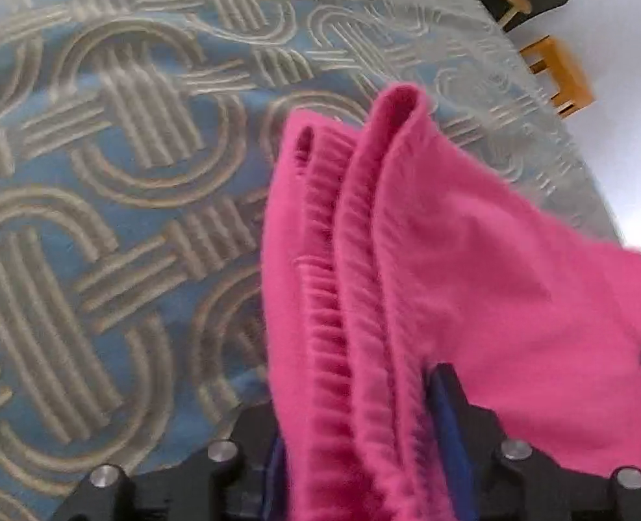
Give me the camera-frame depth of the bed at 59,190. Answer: About 112 mm.
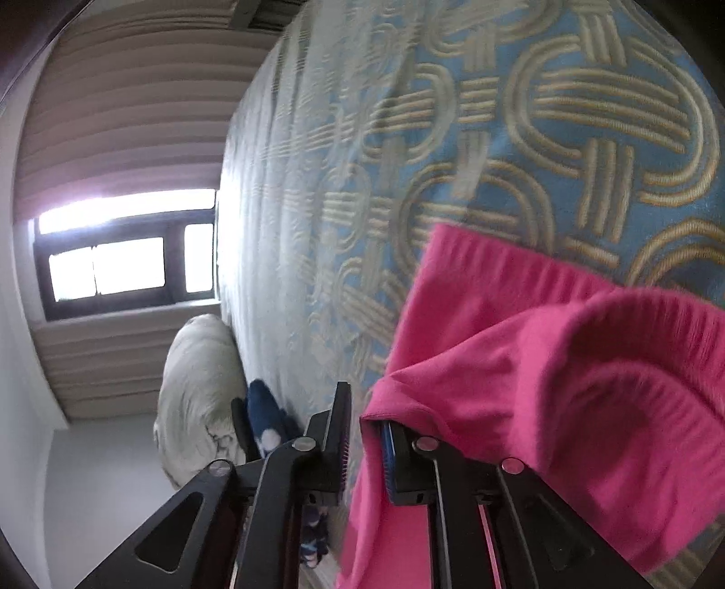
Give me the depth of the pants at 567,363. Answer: About 66 mm.
